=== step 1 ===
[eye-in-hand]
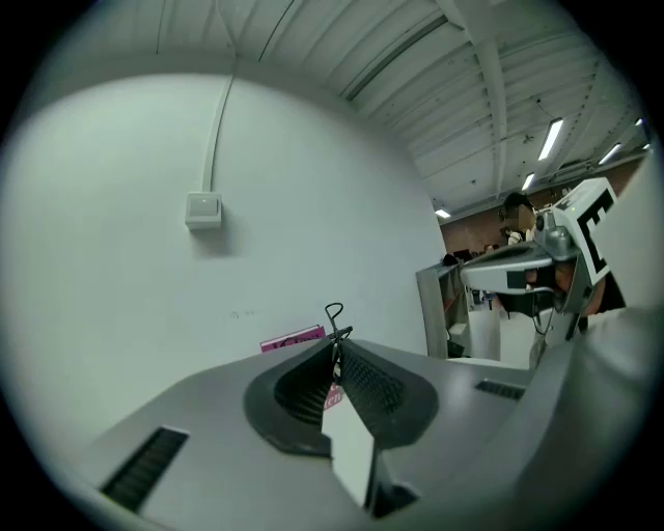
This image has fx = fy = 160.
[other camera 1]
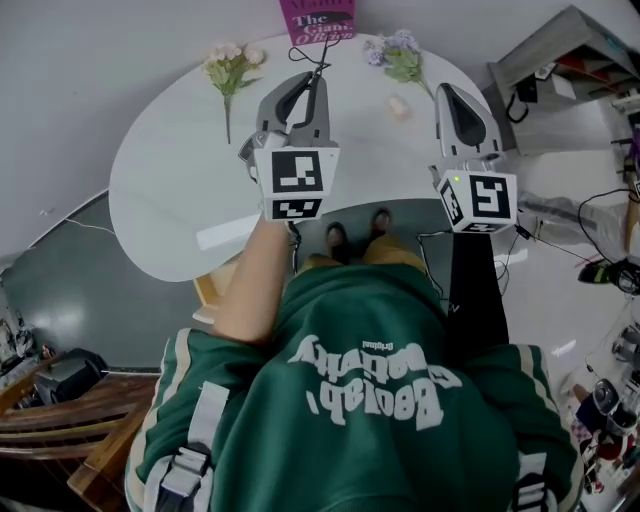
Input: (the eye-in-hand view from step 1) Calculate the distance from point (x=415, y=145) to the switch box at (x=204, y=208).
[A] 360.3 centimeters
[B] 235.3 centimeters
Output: [B] 235.3 centimeters
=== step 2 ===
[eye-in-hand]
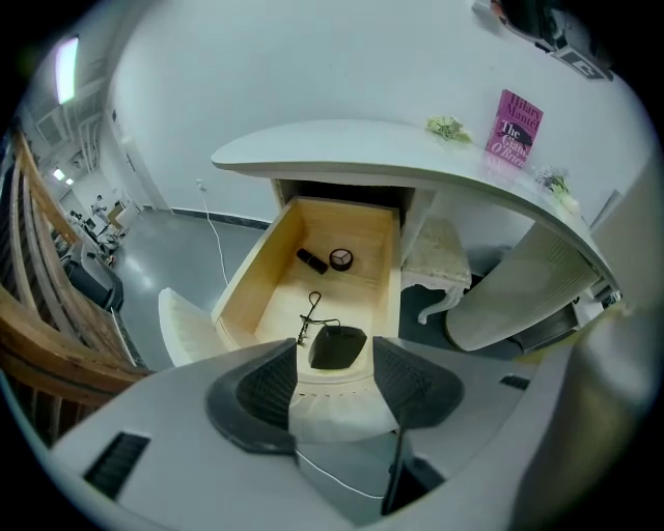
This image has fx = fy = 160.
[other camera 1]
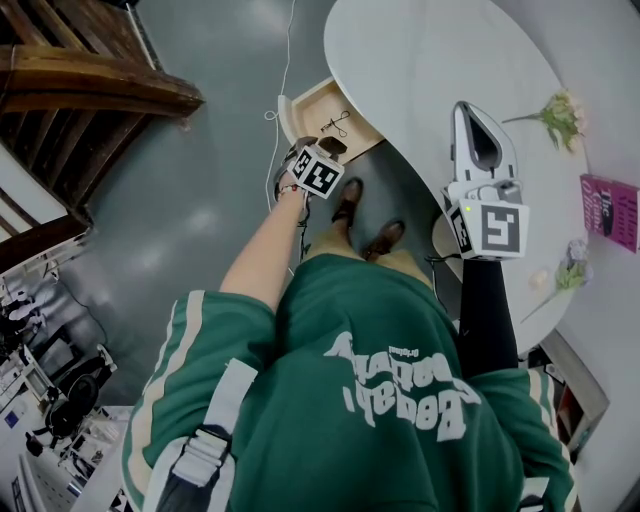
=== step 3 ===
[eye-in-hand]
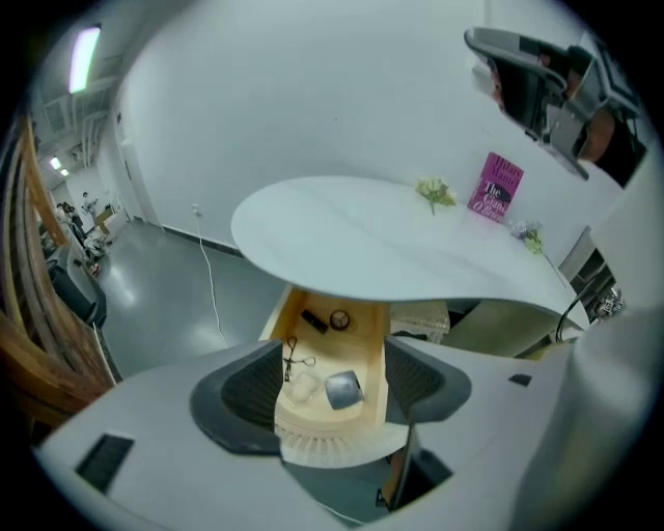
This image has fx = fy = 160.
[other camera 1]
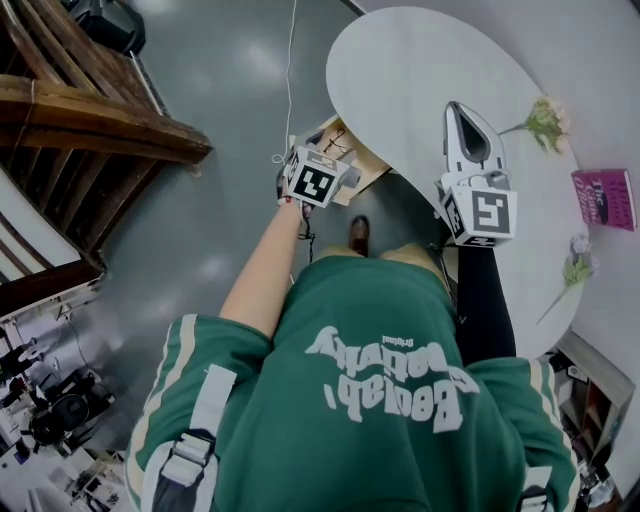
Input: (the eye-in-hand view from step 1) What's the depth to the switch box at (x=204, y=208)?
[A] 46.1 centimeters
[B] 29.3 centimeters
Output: [B] 29.3 centimeters
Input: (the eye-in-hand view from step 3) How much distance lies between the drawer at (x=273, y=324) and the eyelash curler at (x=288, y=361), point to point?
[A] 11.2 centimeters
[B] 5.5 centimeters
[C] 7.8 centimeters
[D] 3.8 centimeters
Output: [A] 11.2 centimeters
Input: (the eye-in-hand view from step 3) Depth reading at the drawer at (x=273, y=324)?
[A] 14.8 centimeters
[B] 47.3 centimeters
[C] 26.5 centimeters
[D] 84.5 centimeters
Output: [C] 26.5 centimeters
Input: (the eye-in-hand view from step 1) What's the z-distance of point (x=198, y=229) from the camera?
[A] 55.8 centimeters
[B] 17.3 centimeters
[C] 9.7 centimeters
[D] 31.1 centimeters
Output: [D] 31.1 centimeters
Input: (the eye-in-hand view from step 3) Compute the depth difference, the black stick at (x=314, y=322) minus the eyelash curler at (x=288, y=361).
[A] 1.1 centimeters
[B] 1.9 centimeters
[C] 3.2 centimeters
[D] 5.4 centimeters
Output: [D] 5.4 centimeters
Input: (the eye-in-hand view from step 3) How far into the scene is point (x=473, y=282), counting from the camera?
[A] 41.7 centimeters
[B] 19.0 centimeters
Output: [B] 19.0 centimeters
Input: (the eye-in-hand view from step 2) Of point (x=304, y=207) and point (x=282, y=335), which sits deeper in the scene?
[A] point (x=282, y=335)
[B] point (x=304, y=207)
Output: [B] point (x=304, y=207)
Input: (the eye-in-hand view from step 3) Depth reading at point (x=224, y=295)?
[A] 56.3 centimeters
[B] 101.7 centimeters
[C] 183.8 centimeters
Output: [B] 101.7 centimeters
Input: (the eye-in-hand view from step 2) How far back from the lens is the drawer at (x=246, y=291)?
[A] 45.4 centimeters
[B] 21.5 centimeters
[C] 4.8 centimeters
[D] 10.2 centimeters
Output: [B] 21.5 centimeters
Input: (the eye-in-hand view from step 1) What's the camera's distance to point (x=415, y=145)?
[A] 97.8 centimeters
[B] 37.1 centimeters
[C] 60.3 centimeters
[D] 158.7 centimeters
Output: [D] 158.7 centimeters
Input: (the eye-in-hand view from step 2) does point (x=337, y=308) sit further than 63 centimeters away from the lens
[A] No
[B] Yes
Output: [A] No
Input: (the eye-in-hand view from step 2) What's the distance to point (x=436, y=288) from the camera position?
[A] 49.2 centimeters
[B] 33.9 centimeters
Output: [A] 49.2 centimeters
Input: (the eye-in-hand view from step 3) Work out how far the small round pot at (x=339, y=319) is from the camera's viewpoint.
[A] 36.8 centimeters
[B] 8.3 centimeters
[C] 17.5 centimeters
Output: [A] 36.8 centimeters
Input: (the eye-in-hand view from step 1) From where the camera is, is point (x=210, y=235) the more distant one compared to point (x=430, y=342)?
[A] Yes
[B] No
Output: [B] No
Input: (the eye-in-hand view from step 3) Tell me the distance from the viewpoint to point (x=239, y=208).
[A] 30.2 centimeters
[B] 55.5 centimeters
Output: [A] 30.2 centimeters
